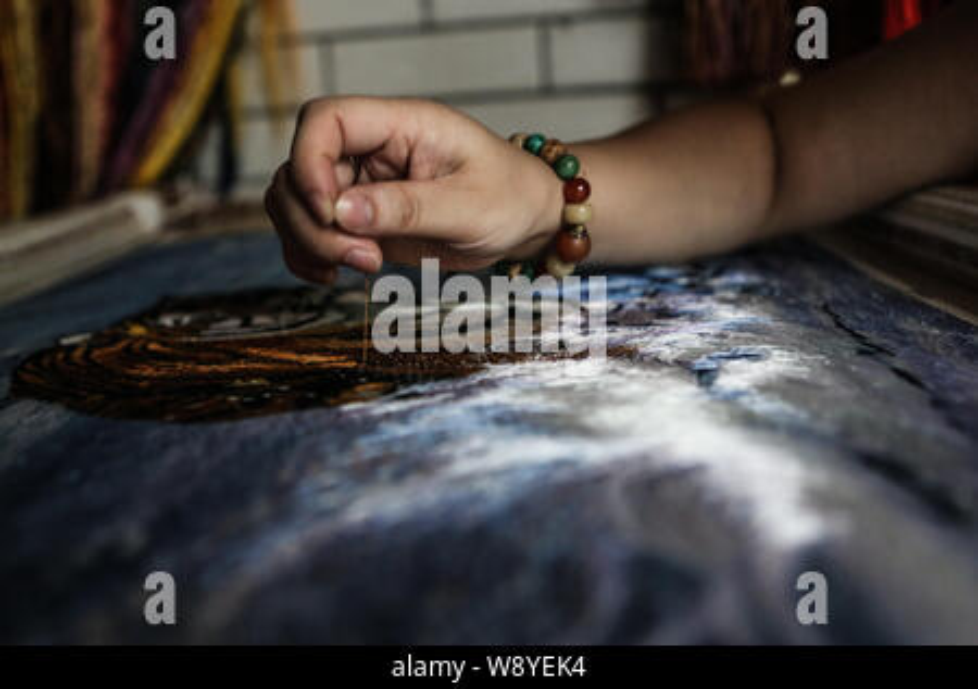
Query: Checking: how far is the beaded bracelet from my camera right now?
Result: roughly 53.2 centimeters
Query: Camera-to-spot at (251, 553) range?
Result: roughly 35.1 centimeters
Query: What's the depth to the spot at (972, 83)?
Result: roughly 52.7 centimeters
Query: Give me the depth of the spot at (755, 448).
Result: roughly 36.7 centimeters
Query: Give me the depth of the spot at (333, 231).
Result: roughly 46.1 centimeters
Query: Judging from the image, how far is the spot at (333, 231) from the beaded bracelet at (572, 209)?
Result: roughly 11.9 centimeters
